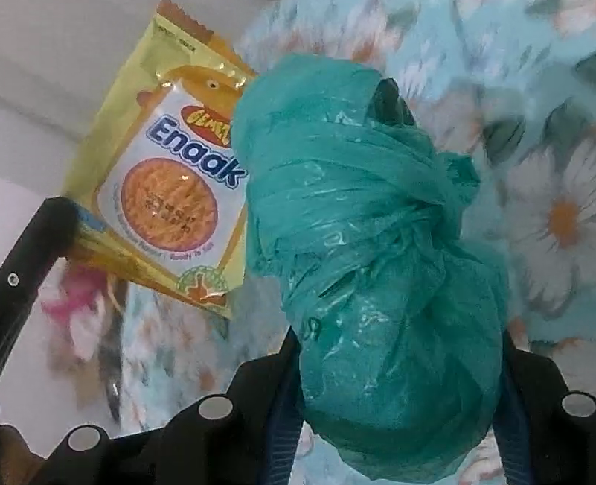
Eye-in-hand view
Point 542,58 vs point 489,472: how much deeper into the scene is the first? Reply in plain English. The front-to-back separation from point 489,472 back to point 542,58 is 0.040 meters.
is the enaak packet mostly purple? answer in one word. no
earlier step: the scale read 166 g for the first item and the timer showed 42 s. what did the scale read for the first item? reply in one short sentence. the scale read 166 g.
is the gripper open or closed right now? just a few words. open, with its fingers apart
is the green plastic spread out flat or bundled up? the green plastic is bundled up and twisted.
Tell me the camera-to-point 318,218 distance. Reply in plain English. The camera is separated from point 318,218 by 0.094 meters.
